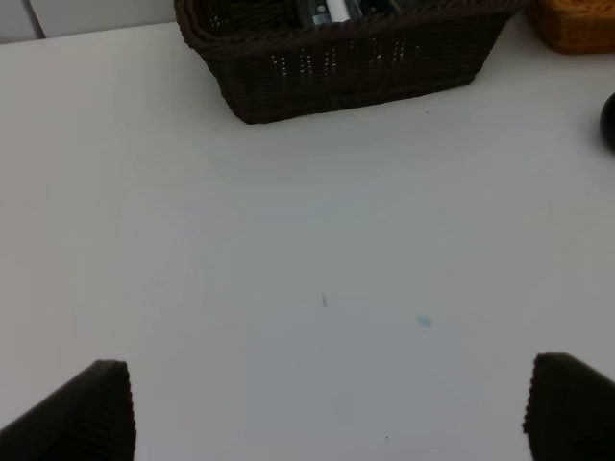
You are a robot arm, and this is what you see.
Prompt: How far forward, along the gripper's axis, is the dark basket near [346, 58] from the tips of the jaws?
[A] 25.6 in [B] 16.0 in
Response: B

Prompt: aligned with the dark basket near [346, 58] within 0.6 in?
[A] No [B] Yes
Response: A

